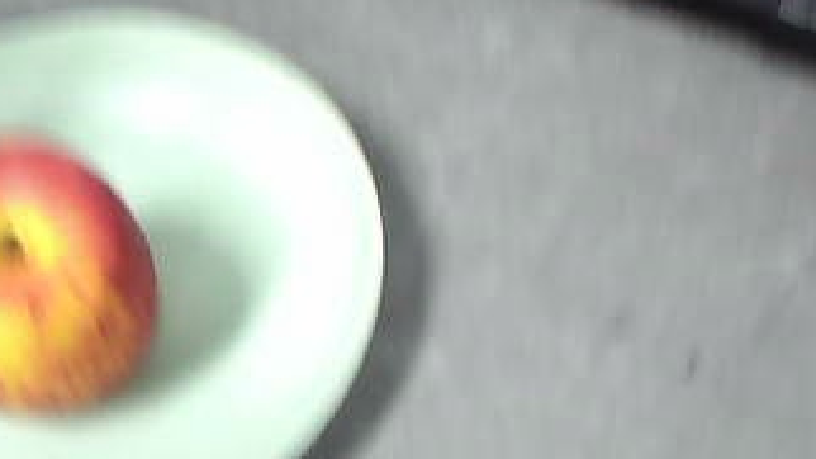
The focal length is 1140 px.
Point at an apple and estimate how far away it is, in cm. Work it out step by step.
Location: (19, 275)
Edge pixels: (19, 138), (19, 409)
Size in the image = 409 - 138 = 271 px
Real size ≈ 7.2 cm
Depth = focal length · real size / size in the image = 1140 · 7.2 / 271 = 30.3 cm
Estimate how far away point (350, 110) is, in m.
0.390
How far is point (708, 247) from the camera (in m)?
0.351
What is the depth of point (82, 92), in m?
0.383
